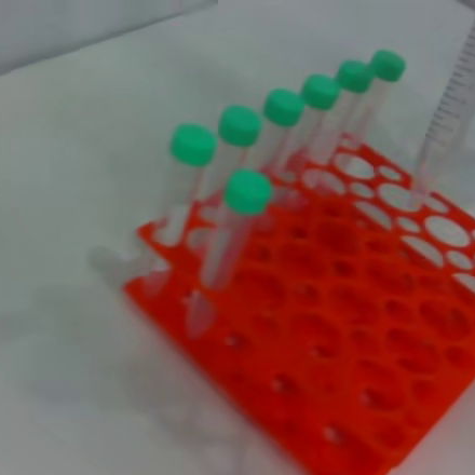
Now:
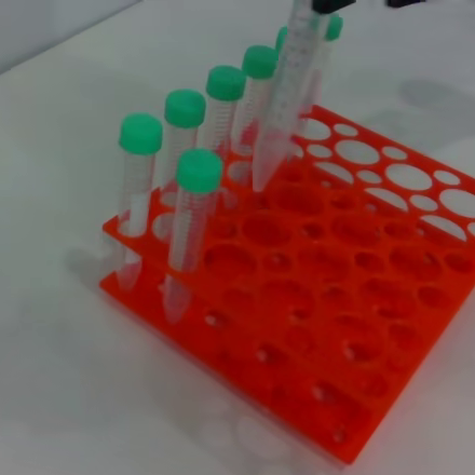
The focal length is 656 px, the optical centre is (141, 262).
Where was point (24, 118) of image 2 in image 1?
[70, 110]
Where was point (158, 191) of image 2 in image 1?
[197, 204]
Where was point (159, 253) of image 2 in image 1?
[190, 266]
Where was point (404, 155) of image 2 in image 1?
[445, 209]
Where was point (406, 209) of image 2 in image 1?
[441, 264]
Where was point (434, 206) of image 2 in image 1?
[469, 265]
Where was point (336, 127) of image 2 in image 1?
[381, 169]
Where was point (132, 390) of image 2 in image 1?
[141, 399]
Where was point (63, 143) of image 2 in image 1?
[105, 140]
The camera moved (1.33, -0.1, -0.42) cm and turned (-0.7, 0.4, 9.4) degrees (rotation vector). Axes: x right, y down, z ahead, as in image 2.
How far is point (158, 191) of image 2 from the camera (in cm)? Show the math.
Same point in image 1: (197, 204)
Lens distortion: small
Without the rotation = (197, 204) rotated by (0.7, -0.4, -9.4) degrees = (182, 188)
Parallax in x = 182 - 158 = 24 px
Pixels from centre = 182 - 141 = 41 px
Depth = (focal length * move right - pixels from centre * move ahead) / parallax = (656 * 1.33 - 41 * (-0.42)) / 24 = (872.48 - (-17.22)) / 24 = 889.7 / 24 = 37.1 cm
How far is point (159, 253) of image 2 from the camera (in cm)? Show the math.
Same point in image 1: (190, 266)
Lens distortion: small
Without the rotation = (190, 266) rotated by (0.7, -0.4, -9.4) degrees = (185, 250)
Parallax in x = 185 - 159 = 26 px
Pixels from centre = 185 - 141 = 44 px
Depth = (focal length * move right - pixels from centre * move ahead) / parallax = (656 * 1.33 - 44 * (-0.42)) / 26 = (872.48 - (-18.48)) / 26 = 890.96 / 26 = 34.3 cm
